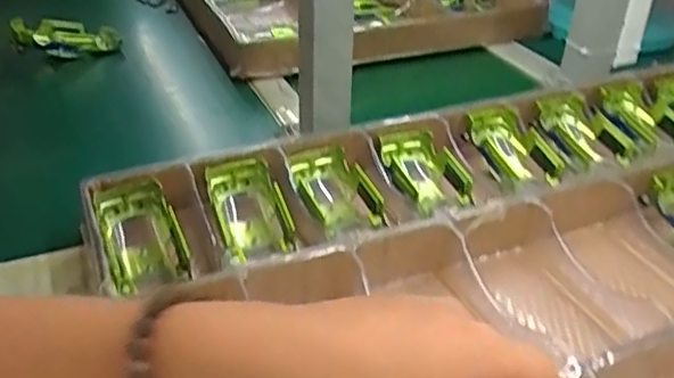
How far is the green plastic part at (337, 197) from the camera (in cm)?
55.1
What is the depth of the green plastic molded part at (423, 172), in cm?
57.5
